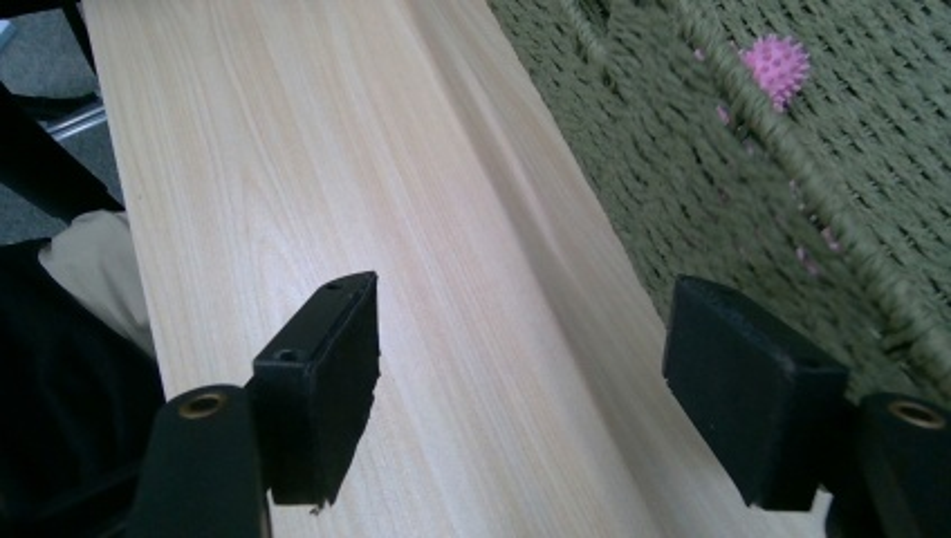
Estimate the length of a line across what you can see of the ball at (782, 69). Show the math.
True size ≈ 2.8 cm
Opposite edges: (760, 38), (797, 89)
Apparent size = √((797 - 760)² + (89 - 38)²) = 63 px
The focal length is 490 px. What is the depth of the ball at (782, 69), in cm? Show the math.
Distance = focal length × true size / apparent size = 490 × 2.8 / 63 = 21.8 cm
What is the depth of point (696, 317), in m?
0.090
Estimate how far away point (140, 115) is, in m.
0.291
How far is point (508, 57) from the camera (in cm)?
26.9
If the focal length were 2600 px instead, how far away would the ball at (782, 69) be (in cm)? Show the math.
Distance = focal length × true size / apparent size = 2600 × 2.8 / 63 = 115.6 cm
